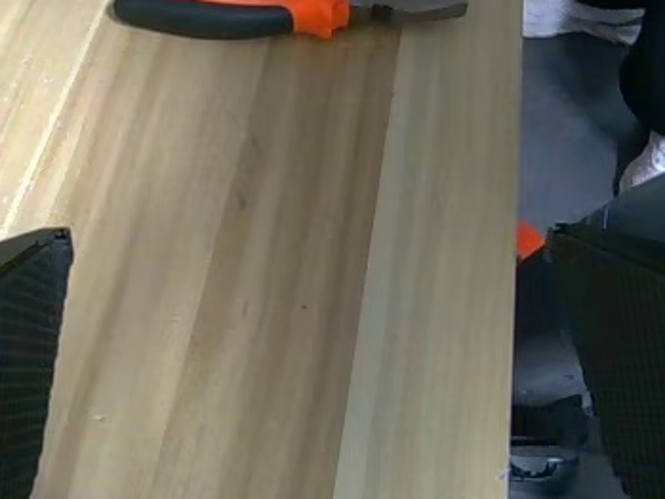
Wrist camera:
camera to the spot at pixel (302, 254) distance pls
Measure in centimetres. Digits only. 28.3
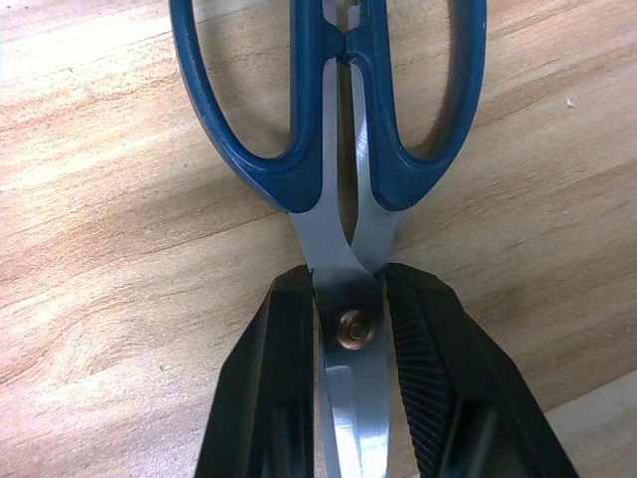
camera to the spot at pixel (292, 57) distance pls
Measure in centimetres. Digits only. 9.6
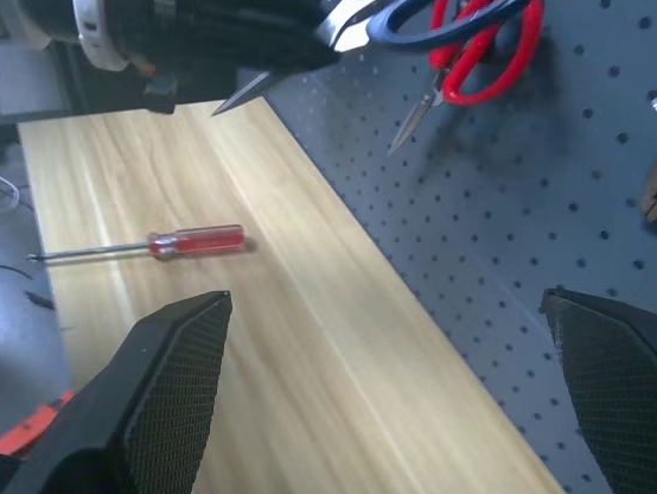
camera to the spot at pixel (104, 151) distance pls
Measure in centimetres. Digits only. 50.4
